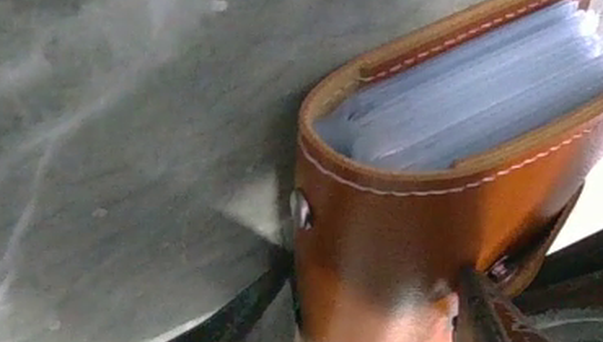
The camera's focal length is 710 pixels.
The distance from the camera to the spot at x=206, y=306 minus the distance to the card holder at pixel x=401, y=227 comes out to 3 cm.
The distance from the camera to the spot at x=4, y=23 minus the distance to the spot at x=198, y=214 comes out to -4 cm.
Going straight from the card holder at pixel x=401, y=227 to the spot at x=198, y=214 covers 3 cm.
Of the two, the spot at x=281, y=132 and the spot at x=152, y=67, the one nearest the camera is the spot at x=152, y=67.
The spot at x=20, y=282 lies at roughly 10 cm from the camera.
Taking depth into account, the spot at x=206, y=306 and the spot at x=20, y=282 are 5 cm apart.
